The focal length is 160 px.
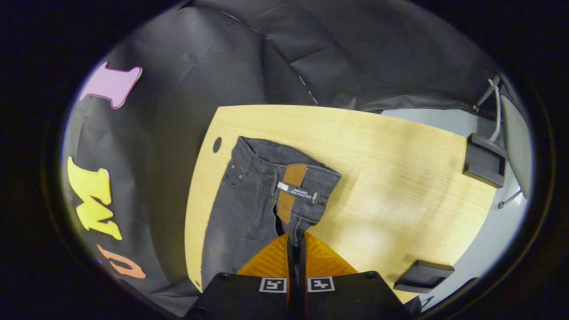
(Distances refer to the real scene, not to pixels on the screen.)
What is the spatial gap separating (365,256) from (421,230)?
0.267 ft

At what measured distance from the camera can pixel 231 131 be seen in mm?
429

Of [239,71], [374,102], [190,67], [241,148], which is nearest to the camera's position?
[241,148]

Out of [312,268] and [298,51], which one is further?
[298,51]

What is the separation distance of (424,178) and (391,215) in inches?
2.58

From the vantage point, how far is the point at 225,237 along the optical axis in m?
0.322

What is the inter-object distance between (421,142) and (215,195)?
477mm

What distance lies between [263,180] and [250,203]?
62 millimetres

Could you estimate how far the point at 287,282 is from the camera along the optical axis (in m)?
0.057

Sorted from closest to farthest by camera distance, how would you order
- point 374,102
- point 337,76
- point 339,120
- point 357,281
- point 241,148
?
point 357,281, point 339,120, point 241,148, point 337,76, point 374,102

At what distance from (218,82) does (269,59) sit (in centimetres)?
26.0

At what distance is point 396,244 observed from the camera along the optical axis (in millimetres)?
128

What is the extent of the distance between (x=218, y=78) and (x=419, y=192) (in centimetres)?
68.2

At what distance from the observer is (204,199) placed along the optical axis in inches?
18.02

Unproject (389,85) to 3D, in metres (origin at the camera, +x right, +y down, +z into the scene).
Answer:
(0.574, -0.492, 0.652)

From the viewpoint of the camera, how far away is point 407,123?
0.517ft

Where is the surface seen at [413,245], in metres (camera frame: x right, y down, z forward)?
(0.152, 0.113, 0.113)

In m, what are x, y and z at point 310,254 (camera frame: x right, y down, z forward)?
(0.017, 0.076, 0.093)

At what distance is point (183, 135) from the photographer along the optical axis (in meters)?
0.491

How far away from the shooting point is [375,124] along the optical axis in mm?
187

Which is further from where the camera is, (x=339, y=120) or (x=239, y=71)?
(x=239, y=71)

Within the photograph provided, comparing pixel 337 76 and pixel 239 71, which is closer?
pixel 239 71

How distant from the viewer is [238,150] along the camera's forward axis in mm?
348
